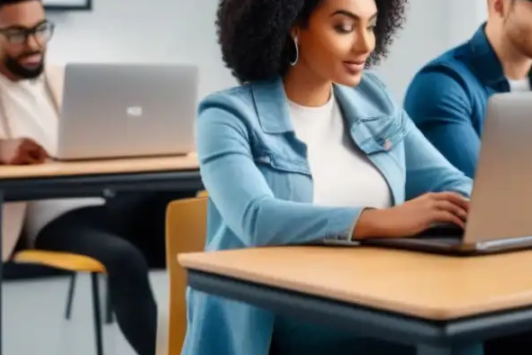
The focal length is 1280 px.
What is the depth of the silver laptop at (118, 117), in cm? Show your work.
Opposite edges: (60, 111), (196, 111)
Physical size ≈ 34.9 cm
Apparent size = 196 - 60 = 136 px
Depth = focal length * physical size / apparent size = 1280 * 34.9 / 136 = 328.5 cm
